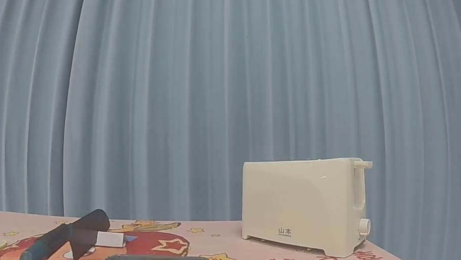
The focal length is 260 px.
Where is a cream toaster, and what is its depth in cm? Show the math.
Pixel: (311, 203)
Endpoints: (305, 247), (307, 160)
Span in the image = √((307 - 305)² + (247 - 160)²) = 87 px
Real span ≈ 15.0 cm
Depth = focal length × real span / span in the image = 260 × 15.0 / 87 = 44.8 cm
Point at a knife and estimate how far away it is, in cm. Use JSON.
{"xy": [82, 232], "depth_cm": 39.5}
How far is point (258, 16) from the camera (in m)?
1.245
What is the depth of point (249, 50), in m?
1.236
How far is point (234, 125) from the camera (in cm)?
121.3
